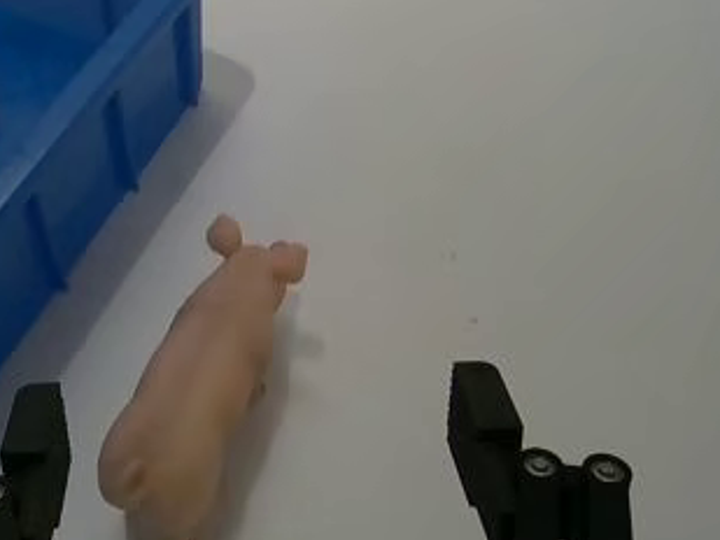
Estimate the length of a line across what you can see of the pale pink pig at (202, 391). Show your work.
True size ≈ 3.1 cm
Edge pixels: (145, 370), (252, 410)
Size in the image = √((252 − 145)² + (410 − 370)²) = 114 px
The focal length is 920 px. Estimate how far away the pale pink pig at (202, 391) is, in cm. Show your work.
Depth = focal length × true size ÷ size in the image = 920 × 3.1 ÷ 114 = 25.0 cm
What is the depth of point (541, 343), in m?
0.296
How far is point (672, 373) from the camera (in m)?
0.287
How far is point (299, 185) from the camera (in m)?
0.342
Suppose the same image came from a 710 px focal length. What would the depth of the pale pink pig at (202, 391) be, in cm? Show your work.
Depth = focal length × true size ÷ size in the image = 710 × 3.1 ÷ 114 = 19.3 cm
